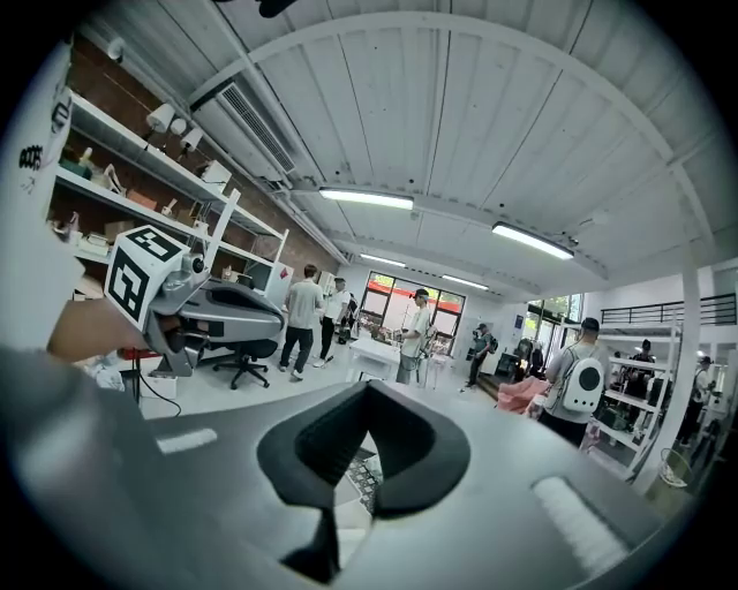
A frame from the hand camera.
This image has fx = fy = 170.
Prompt: From the camera, how far is the surface at (x=411, y=220)? Measure in m. Use a full sentence.
Response: The z-distance from the camera to the surface at (x=411, y=220) is 2.78 m.

Prompt: I'm checking: the surface at (x=212, y=327) further than 0.053 m from the camera? Reply YES or NO.
Response: YES

Prompt: What distance is there between the surface at (x=212, y=327) and the surface at (x=281, y=153)? Measure in m. Use a full sentence.
Response: The actual distance between the surface at (x=212, y=327) and the surface at (x=281, y=153) is close to 2.33 m.

Prompt: In terms of distance to the camera, which is greater: the surface at (x=362, y=368) or the surface at (x=392, y=225)? Use a full sentence.
Response: For the surface at (x=362, y=368) versus the surface at (x=392, y=225), the deeper object is the surface at (x=392, y=225).

